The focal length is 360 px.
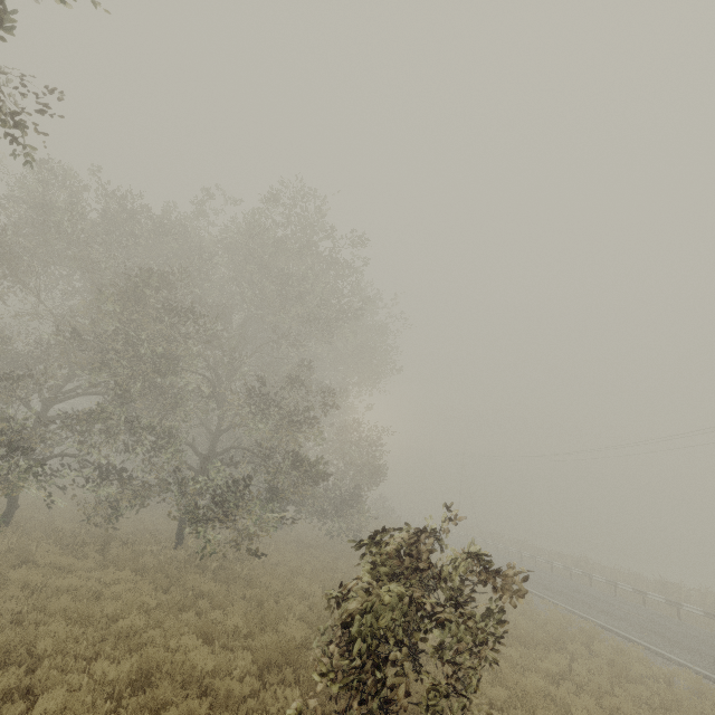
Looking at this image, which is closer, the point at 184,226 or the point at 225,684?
the point at 225,684

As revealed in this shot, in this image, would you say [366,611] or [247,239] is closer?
[366,611]

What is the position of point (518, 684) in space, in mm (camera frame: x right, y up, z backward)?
(3789, -7670, -8391)

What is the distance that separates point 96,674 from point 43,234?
14413 millimetres

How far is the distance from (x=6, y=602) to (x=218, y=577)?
637 centimetres

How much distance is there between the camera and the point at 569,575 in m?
29.6

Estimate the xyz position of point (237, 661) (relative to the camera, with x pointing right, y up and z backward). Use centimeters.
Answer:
(-248, -629, -739)

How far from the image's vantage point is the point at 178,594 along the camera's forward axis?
10.5 metres

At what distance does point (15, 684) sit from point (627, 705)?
11889 mm

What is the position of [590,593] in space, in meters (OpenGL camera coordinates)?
(14.01, -14.21, -21.50)

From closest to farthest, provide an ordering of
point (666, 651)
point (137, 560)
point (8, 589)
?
point (8, 589) → point (137, 560) → point (666, 651)

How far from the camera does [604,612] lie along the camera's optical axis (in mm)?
17312

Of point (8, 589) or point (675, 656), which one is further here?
point (675, 656)

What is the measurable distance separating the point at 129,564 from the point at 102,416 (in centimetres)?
500

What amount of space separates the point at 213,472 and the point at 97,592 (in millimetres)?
4160

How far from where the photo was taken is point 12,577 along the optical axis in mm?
8828

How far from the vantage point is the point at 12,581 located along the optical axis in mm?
9336

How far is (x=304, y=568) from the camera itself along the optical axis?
15008mm

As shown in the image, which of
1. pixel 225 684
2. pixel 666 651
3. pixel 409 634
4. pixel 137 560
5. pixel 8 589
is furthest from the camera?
pixel 666 651

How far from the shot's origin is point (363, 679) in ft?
16.2

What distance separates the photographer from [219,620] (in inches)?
370
